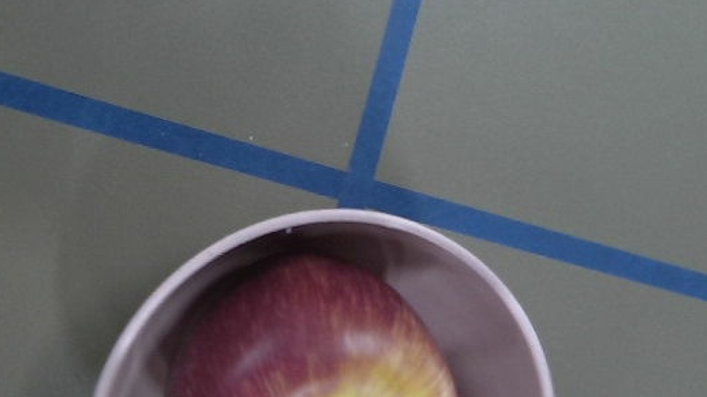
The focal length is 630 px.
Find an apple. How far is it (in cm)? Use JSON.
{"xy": [310, 354], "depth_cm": 15.7}
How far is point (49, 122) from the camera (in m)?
0.200
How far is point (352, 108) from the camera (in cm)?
22.0
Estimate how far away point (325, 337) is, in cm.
15.9
